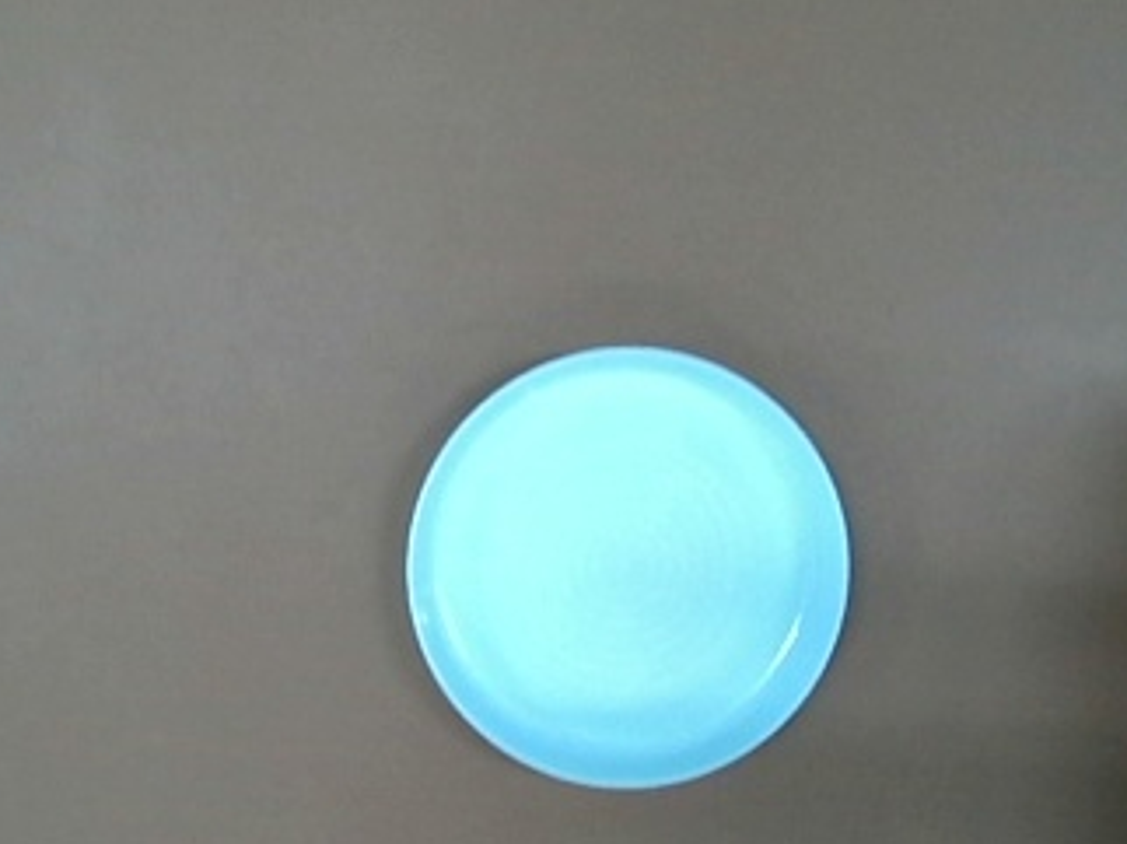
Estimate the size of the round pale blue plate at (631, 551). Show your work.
Physical span ≈ 18.7 cm
Opposite edges: (407, 567), (848, 567)
Span in pixels = 848 − 407 = 441 px
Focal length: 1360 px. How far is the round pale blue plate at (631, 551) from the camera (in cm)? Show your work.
Depth = focal length × physical span / span in pixels = 1360 × 18.7 / 441 = 57.7 cm
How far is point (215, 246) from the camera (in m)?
0.587
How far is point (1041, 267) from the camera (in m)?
0.582
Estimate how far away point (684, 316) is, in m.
0.586
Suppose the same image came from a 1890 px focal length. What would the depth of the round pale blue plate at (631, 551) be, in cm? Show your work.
Depth = focal length × physical span / span in pixels = 1890 × 18.7 / 441 = 80.1 cm
